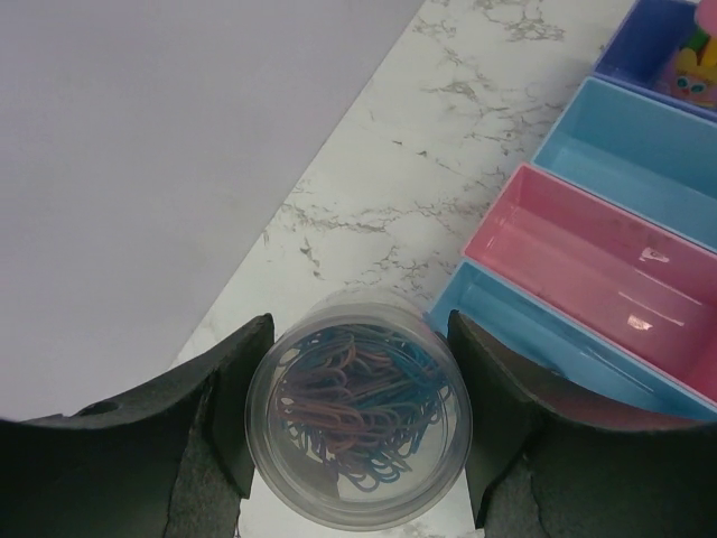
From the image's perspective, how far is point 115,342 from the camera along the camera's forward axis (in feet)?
1.084

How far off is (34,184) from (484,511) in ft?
0.840

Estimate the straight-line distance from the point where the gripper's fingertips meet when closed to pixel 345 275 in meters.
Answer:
0.228

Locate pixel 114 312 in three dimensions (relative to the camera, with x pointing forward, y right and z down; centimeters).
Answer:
(31.5, -18.1, 3.0)

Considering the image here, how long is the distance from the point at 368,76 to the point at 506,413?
1.282ft

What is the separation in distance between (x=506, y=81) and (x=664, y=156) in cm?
14.3

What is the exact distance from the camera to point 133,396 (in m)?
0.082

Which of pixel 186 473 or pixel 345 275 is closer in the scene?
pixel 186 473

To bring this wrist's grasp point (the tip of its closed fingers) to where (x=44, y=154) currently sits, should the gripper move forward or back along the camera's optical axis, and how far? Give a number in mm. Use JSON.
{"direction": "forward", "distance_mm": 73}

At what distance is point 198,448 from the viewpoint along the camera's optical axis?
0.270 feet

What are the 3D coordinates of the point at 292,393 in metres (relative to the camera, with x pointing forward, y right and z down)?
(0.119, -0.020, 0.033)

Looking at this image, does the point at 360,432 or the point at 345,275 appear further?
the point at 345,275

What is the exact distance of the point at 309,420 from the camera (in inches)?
4.71

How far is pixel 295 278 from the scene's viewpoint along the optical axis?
388 mm

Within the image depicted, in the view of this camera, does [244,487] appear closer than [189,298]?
Yes

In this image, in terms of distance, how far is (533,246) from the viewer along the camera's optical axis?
33.6 centimetres

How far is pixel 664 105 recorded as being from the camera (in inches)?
10.65

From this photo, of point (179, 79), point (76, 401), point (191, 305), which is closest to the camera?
point (179, 79)

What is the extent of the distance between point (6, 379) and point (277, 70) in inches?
10.72

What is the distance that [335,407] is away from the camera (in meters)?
0.120

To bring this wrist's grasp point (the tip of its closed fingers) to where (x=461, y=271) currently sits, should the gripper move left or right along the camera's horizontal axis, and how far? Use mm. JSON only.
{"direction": "right", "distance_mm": 63}

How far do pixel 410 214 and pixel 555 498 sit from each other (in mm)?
317

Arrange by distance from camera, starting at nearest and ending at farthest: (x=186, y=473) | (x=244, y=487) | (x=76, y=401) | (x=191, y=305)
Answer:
(x=186, y=473) < (x=244, y=487) < (x=76, y=401) < (x=191, y=305)

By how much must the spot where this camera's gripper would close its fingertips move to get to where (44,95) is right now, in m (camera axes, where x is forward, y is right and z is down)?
(0.059, -0.153, -0.103)

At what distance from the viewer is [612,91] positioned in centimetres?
28.6

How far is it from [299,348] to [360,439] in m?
0.030

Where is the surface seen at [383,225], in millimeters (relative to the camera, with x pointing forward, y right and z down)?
(378, 16, -39)
